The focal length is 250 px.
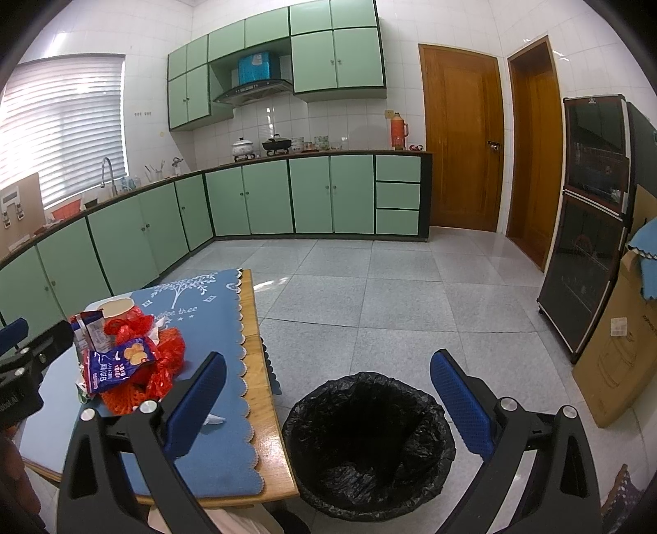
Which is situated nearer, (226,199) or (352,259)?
(352,259)

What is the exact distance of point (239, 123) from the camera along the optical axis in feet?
7.68

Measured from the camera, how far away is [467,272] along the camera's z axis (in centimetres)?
157.3

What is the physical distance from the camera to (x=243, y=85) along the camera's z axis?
5.578ft

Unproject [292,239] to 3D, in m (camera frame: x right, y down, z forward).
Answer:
(-0.334, -0.380, 2.315)

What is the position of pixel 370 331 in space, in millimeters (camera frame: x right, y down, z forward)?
(193, 239, 1157)

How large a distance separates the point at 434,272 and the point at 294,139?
1.62 meters

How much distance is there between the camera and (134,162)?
5.672ft

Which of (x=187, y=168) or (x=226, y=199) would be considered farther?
(x=187, y=168)

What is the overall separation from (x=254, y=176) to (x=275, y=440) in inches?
88.32

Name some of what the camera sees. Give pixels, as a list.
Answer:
- dark cabinet (591, 230)
- cardboard box (620, 349)
- black bag (368, 444)

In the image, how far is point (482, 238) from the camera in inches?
84.89

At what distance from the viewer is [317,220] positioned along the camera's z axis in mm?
2184

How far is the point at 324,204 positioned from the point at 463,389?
2.13m

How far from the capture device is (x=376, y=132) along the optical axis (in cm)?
216.2

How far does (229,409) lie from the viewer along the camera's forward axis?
0.907 ft

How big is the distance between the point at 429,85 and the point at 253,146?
1896 mm

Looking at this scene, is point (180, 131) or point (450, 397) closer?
point (450, 397)
